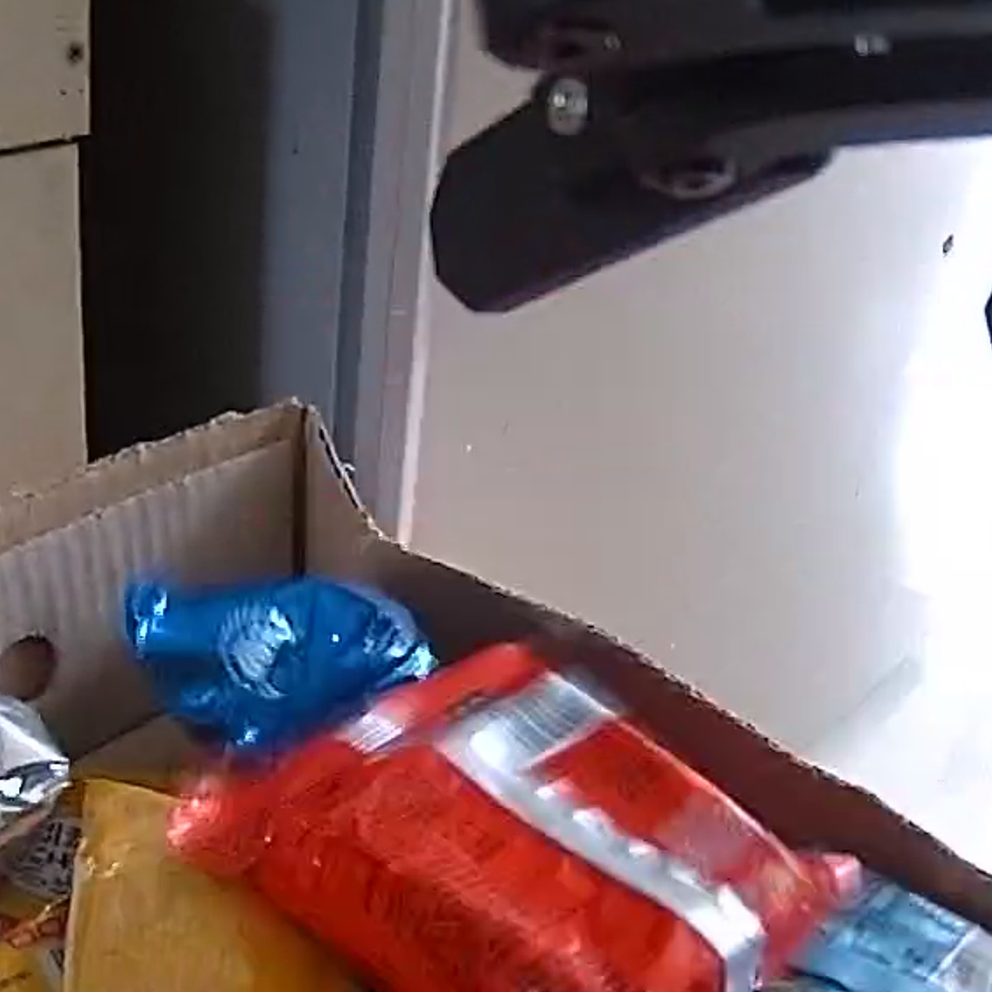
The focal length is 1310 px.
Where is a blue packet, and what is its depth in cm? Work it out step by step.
Position in the image: (274, 651)
Endpoints: (143, 668), (436, 661)
Apparent span = sqrt((436 - 143)**2 + (668 - 661)**2) = 293 px
True span ~ 6.4 cm
Distance from the camera = focal length * true span / apparent span = 1310 * 6.4 / 293 = 28.6 cm
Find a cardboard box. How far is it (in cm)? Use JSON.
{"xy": [28, 589], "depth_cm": 31.2}
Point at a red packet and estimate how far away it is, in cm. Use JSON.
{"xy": [519, 905], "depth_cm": 21.3}
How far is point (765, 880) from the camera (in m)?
0.219
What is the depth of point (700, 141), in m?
0.093
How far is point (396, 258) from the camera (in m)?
0.394
